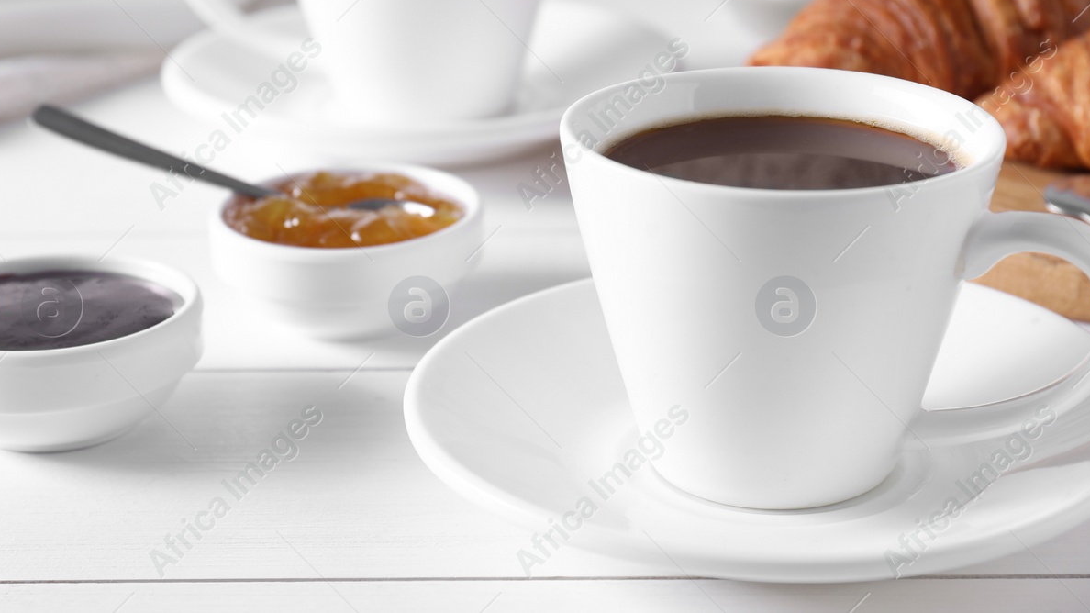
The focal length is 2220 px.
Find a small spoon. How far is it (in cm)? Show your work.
Position in the image: (179, 165)
Endpoints: (32, 118), (428, 216)
Size in the image = √((428 - 32)² + (216 - 118)²) = 408 px
True size ≈ 10.5 cm
Depth = focal length · true size / size in the image = 2220 · 10.5 / 408 = 57.1 cm
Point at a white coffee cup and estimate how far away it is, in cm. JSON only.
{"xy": [808, 287], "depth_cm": 42.6}
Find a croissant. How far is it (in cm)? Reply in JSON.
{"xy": [966, 5], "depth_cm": 64.4}
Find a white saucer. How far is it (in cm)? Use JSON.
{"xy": [581, 427], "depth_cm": 46.3}
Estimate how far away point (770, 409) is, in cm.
43.7
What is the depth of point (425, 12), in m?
0.627
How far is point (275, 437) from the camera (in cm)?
48.6
